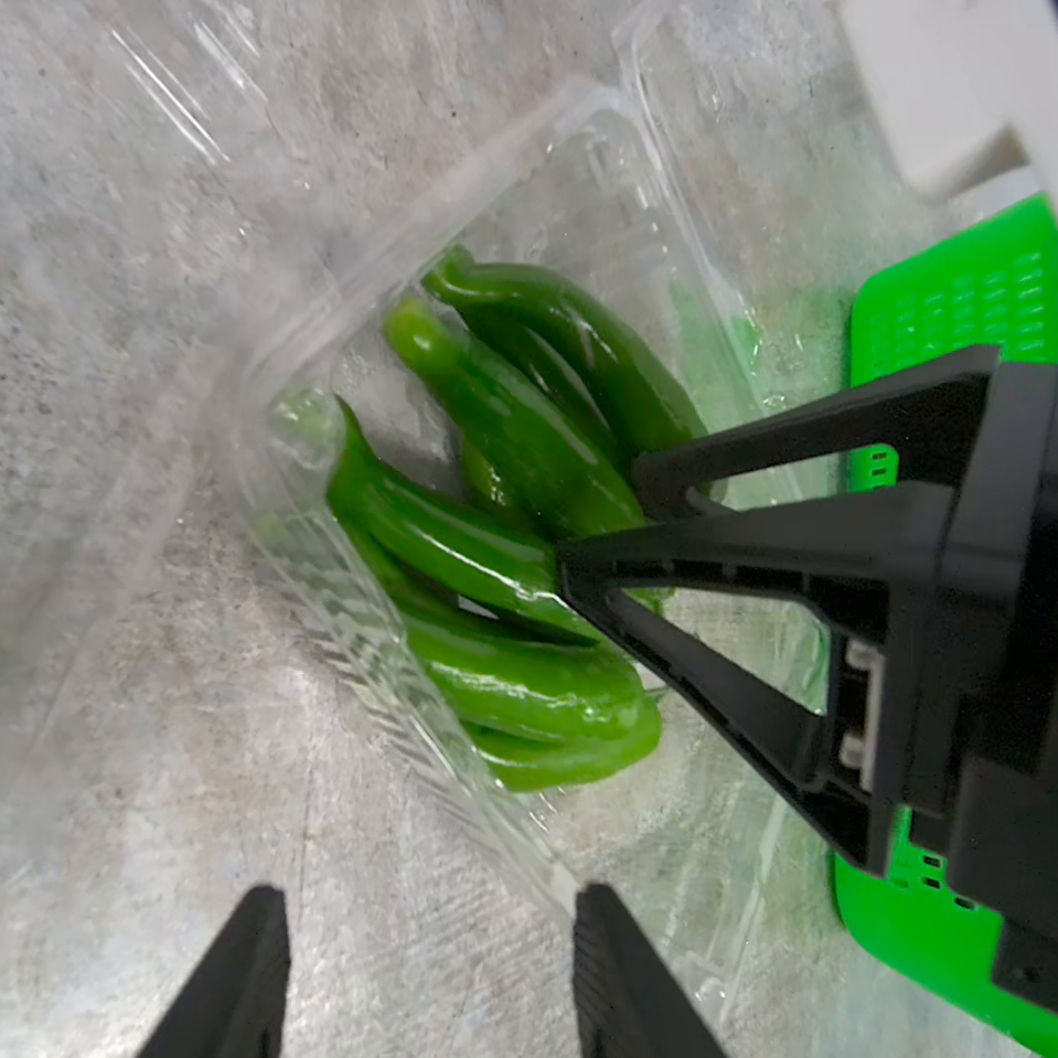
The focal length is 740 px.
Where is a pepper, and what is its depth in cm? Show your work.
Position in the image: (570, 487)
Endpoints: (481, 448), (544, 394)
Span in pixels = √((544 - 481)² + (448 - 394)²) = 83 px
True span ≈ 2.0 cm
Depth = focal length × true span / span in pixels = 740 × 2.0 / 83 = 17.8 cm
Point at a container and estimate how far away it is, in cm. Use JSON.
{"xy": [563, 196], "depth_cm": 24.0}
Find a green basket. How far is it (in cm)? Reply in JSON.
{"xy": [996, 289], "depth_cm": 31.1}
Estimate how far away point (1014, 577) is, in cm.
10.0
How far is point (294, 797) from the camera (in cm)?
16.4
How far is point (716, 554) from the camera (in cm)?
13.9
